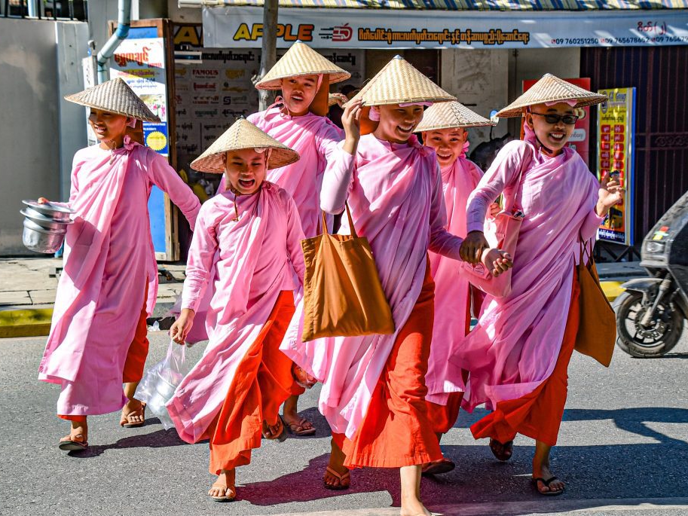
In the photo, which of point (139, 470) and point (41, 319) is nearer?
point (139, 470)

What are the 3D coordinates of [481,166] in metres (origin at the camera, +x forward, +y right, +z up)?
(25.66, 1.78, 1.19)

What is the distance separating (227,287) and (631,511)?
7.50 feet

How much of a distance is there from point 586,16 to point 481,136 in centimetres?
311

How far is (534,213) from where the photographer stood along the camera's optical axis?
388 inches

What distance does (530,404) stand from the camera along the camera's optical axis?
964 cm

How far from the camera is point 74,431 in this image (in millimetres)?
10964

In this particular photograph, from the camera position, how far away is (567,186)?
990 centimetres

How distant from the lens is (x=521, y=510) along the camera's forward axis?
352 inches

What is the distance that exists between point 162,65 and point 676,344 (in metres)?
8.35

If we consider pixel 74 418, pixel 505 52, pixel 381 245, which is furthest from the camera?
pixel 505 52

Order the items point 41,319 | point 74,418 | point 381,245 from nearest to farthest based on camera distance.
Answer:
1. point 381,245
2. point 74,418
3. point 41,319

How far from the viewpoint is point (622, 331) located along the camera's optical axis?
15240 mm

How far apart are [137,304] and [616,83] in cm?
1470

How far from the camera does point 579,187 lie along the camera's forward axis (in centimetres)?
997

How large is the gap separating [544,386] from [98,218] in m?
2.88

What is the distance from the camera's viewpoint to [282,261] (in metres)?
10.0

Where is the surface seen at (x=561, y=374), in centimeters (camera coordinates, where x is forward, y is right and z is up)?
(971, 106, -57)

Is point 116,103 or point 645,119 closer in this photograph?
point 116,103

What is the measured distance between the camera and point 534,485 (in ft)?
31.7

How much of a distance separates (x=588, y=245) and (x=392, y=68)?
1848 millimetres

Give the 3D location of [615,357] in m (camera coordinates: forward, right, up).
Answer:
(15.38, 2.10, -0.77)

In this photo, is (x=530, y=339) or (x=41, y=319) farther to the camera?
(x=41, y=319)
